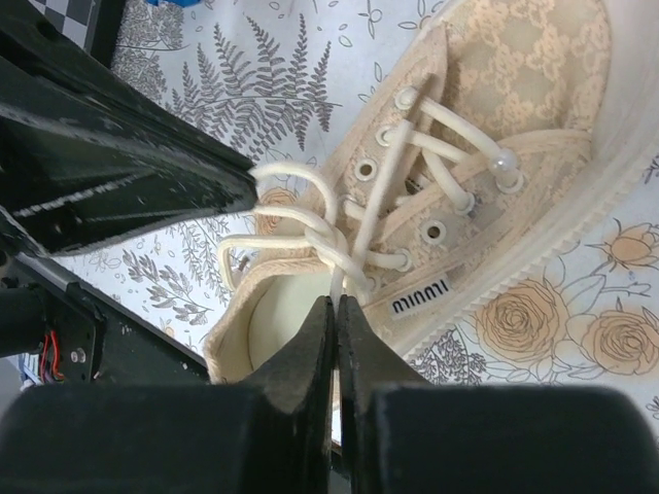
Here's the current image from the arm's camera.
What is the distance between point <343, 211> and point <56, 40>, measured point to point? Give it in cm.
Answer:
11cm.
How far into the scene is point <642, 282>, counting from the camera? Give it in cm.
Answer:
17cm.
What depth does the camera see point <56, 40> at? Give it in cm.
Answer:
14cm.
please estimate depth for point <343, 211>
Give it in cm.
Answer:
17cm.
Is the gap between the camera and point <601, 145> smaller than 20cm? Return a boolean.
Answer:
True
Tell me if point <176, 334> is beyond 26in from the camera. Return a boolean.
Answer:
False
